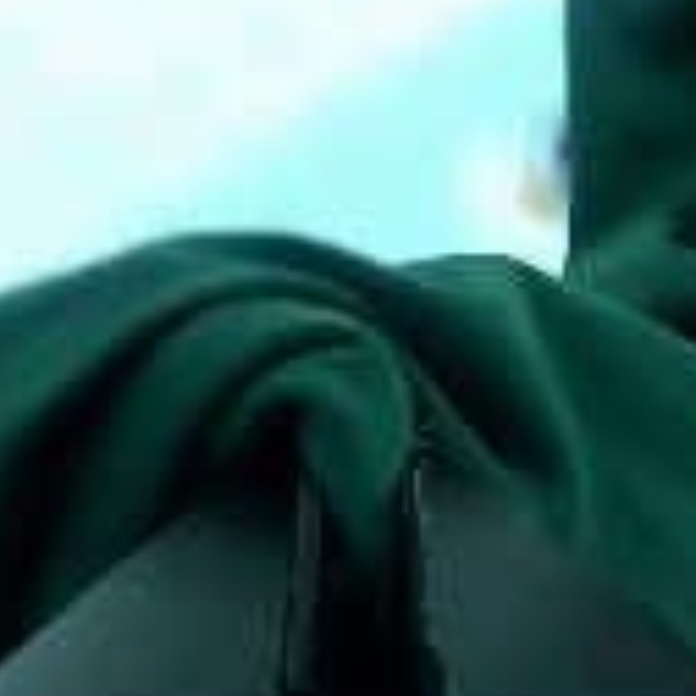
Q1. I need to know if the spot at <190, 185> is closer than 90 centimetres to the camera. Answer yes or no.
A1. Yes

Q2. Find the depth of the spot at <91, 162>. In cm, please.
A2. 66.8 centimetres

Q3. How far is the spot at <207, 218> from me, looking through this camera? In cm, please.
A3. 68.4 centimetres

